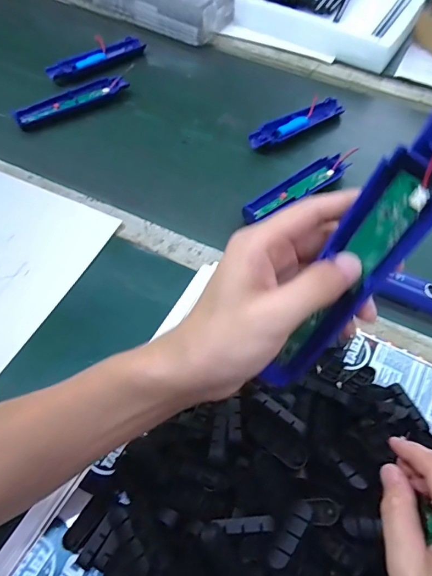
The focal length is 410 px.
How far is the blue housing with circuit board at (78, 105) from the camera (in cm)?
61.8
